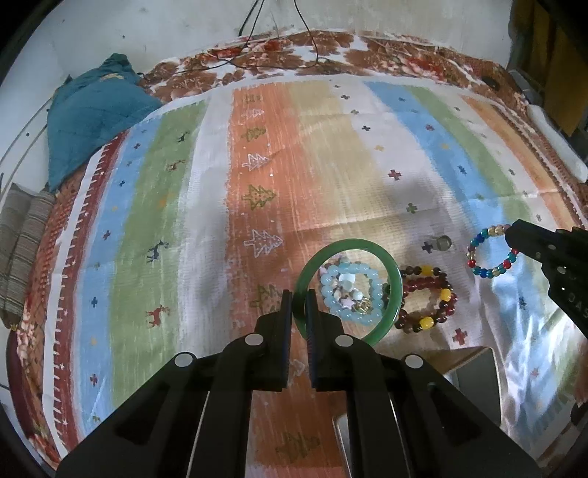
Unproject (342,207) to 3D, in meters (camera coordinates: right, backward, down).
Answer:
(0.054, -0.271, -0.043)

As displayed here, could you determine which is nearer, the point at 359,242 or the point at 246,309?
the point at 359,242

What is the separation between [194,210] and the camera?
274mm

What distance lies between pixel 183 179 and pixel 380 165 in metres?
0.296

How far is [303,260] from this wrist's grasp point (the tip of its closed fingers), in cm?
10.9

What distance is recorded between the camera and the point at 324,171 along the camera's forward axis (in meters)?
0.298

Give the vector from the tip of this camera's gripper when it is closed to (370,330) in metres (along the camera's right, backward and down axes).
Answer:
(0.071, -0.070, 0.050)

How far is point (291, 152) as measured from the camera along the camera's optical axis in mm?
318

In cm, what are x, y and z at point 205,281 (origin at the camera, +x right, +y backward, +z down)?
(-10.0, -22.8, 4.2)

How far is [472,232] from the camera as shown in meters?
0.242

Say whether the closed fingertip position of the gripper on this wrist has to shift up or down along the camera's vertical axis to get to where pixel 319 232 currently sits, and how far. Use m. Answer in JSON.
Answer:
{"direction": "up", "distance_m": 0.046}

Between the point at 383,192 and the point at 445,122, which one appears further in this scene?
the point at 445,122

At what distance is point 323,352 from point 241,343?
2.9 centimetres

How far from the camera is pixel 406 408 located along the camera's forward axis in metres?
0.048

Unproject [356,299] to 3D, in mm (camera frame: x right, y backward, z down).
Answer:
(58, -216, 56)

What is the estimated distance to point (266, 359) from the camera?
6.8 centimetres

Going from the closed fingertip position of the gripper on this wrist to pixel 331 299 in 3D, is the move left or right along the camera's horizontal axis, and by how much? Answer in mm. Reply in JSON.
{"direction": "right", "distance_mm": 33}

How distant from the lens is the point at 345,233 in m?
0.254

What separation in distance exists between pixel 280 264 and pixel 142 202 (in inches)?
9.87

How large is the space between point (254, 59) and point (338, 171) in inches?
20.85

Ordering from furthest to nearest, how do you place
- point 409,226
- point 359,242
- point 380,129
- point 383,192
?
point 380,129
point 383,192
point 409,226
point 359,242

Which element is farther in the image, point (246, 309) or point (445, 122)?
point (445, 122)

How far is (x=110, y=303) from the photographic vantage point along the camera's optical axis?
218mm

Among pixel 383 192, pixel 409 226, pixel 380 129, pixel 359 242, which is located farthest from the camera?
pixel 380 129

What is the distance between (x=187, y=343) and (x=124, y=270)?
0.482 ft

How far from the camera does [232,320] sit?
0.207 meters

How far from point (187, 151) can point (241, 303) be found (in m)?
0.284
